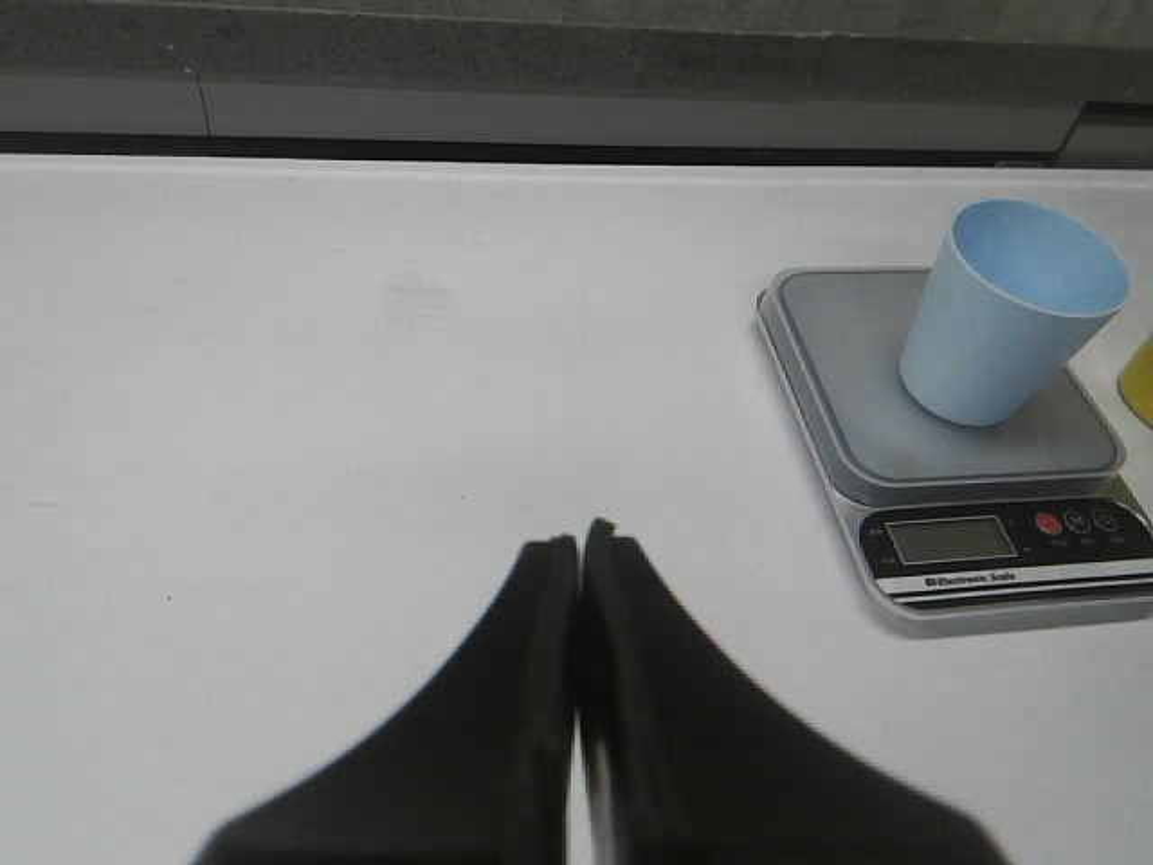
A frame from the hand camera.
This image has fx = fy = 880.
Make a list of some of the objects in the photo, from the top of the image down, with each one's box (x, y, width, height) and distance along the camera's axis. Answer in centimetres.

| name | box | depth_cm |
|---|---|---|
| light blue cup | [899, 200, 231, 225] | 41.1 |
| silver digital scale | [758, 269, 395, 351] | 39.5 |

